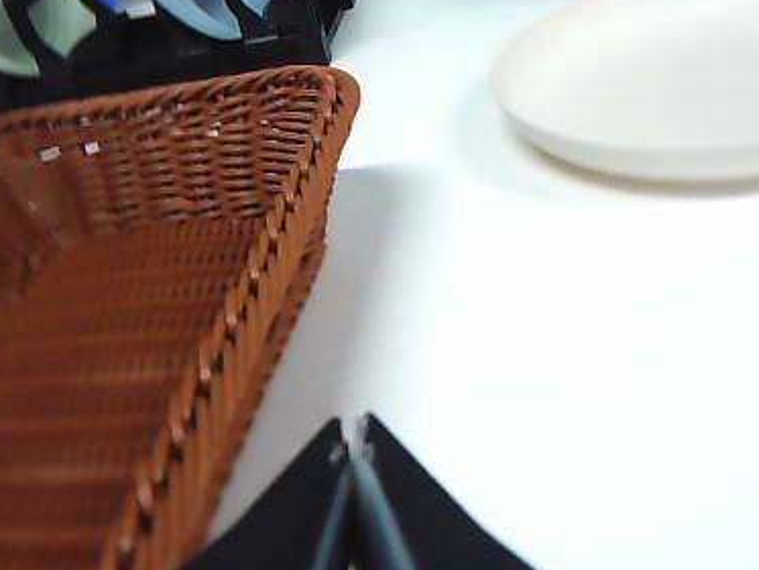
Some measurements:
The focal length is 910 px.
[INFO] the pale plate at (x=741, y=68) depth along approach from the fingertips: 31 cm
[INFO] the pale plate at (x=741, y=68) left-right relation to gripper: right
